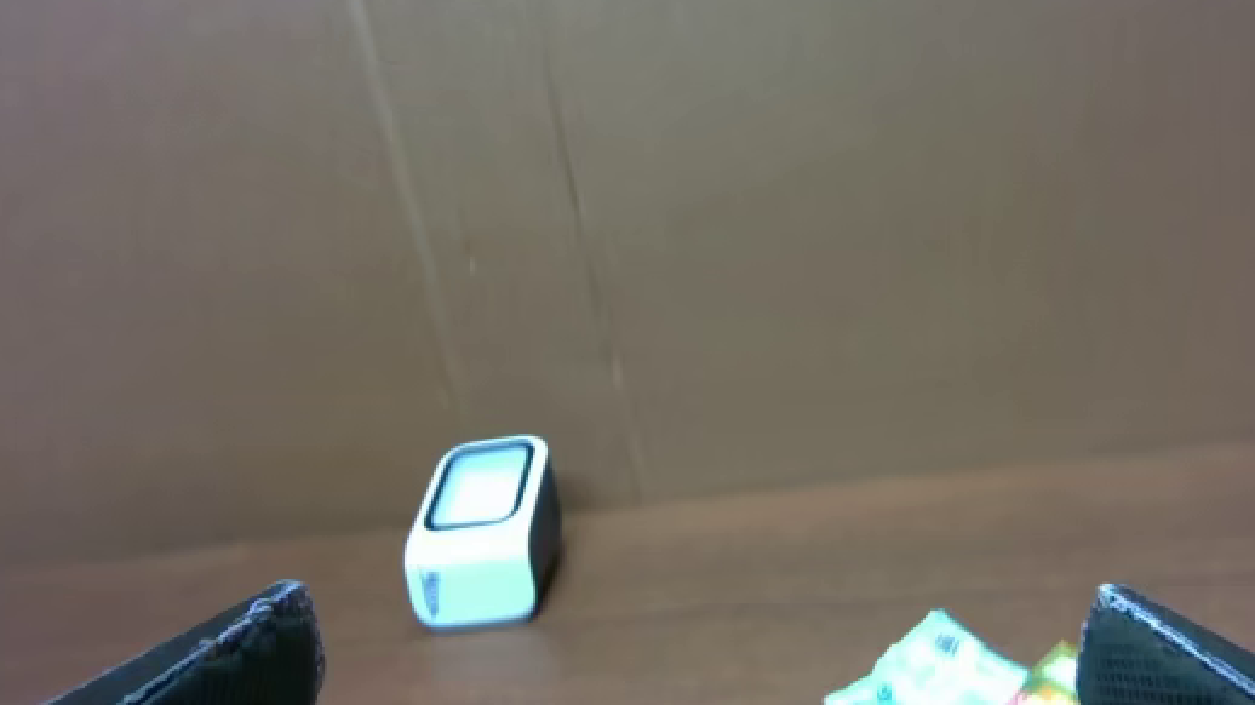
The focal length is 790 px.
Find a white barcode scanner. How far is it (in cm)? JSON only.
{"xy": [485, 543], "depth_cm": 53.3}
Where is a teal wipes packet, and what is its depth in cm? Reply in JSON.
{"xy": [941, 681], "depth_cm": 37.5}
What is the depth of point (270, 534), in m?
0.763
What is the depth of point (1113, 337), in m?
0.594
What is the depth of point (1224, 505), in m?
0.511
